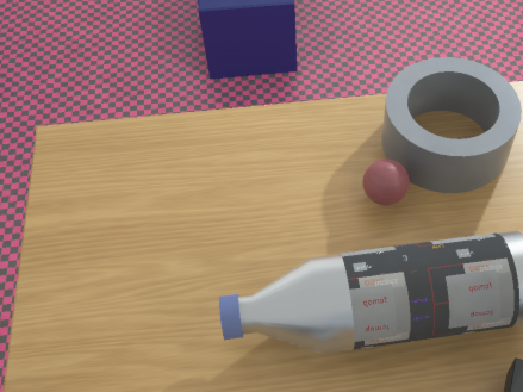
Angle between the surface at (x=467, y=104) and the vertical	0°
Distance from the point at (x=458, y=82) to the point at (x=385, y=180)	5 inches
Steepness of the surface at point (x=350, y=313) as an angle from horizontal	43°
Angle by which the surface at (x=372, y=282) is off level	11°
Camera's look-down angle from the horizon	53°
